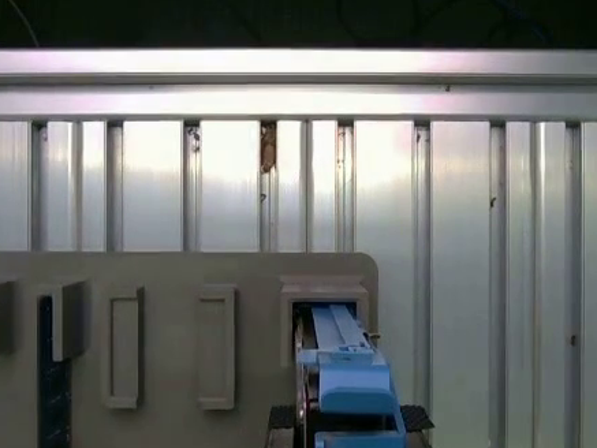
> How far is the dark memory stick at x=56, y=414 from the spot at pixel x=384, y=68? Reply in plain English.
A string stretched from the dark memory stick at x=56, y=414 to the spot at pixel x=384, y=68 would measure 9.4 inches.
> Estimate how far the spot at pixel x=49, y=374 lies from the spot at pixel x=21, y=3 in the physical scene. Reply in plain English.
In the real scene, the spot at pixel x=21, y=3 and the spot at pixel x=49, y=374 are separated by 44.6 inches, point to point.
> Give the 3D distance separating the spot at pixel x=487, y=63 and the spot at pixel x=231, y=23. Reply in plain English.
The direct distance between the spot at pixel x=487, y=63 and the spot at pixel x=231, y=23 works out to 37.1 inches.
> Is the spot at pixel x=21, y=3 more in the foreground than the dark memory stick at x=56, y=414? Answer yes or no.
no
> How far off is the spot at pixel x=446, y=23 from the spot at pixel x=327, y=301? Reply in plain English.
The Euclidean distance from the spot at pixel x=327, y=301 to the spot at pixel x=446, y=23 measures 40.7 inches.
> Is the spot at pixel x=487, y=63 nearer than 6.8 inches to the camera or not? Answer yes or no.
no
